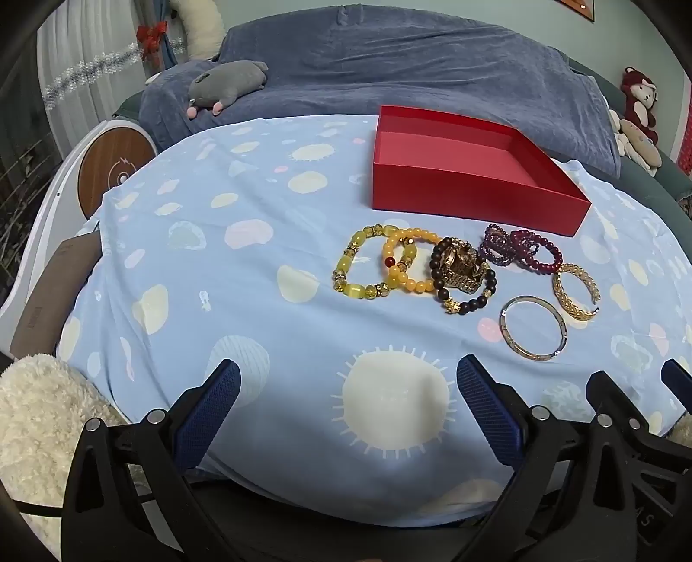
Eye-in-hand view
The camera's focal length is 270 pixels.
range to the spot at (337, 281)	188 millimeters
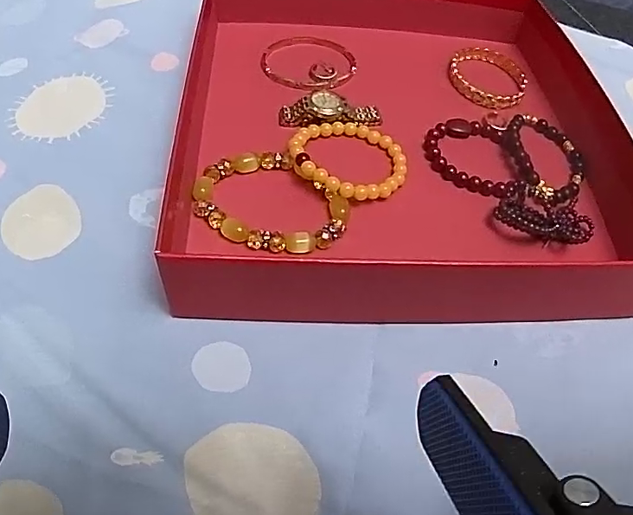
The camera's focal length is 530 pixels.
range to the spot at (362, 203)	271 millimeters
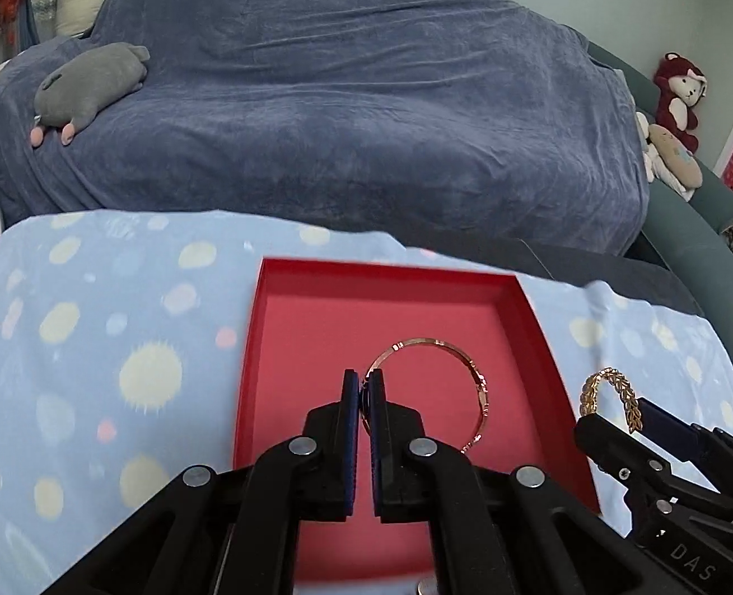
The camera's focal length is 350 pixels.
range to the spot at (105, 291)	282 millimeters
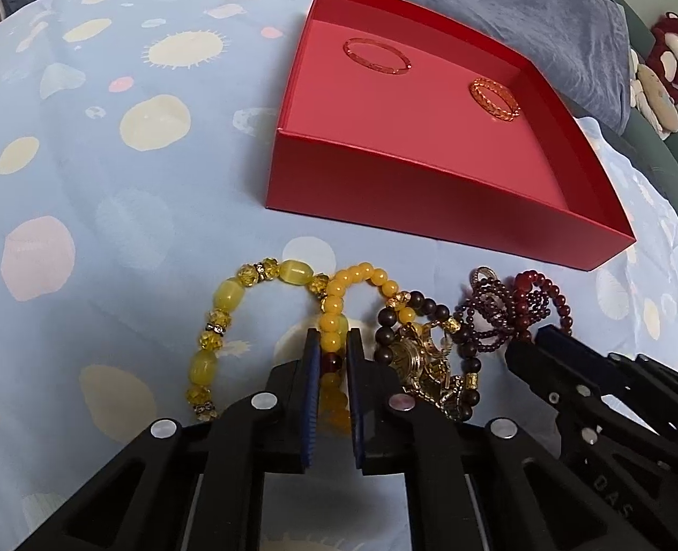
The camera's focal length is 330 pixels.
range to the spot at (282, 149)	114 millimeters
